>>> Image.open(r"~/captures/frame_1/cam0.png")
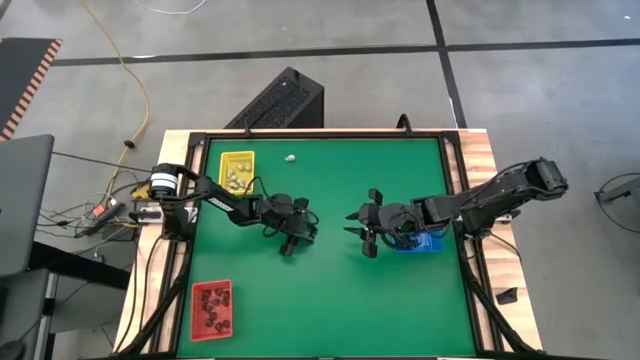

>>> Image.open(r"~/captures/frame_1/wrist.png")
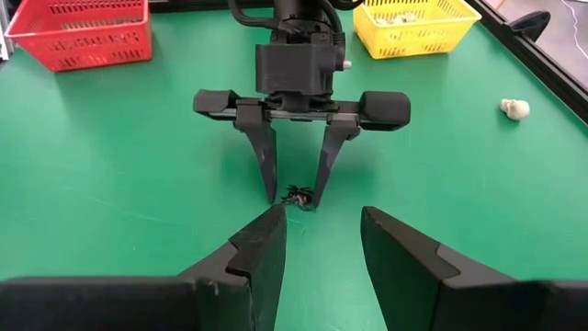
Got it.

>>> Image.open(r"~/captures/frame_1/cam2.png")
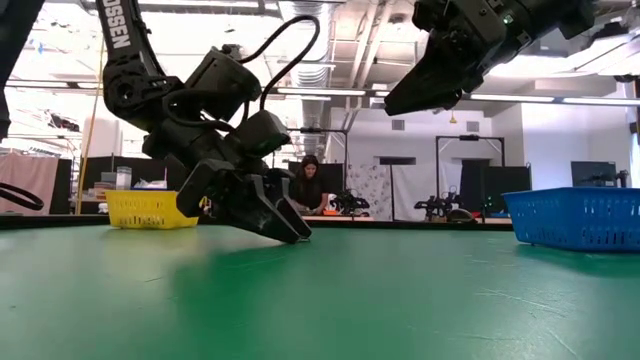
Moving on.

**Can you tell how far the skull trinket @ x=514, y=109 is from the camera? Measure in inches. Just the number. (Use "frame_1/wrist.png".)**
13.7

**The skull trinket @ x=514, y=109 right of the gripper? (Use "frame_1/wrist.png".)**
Yes

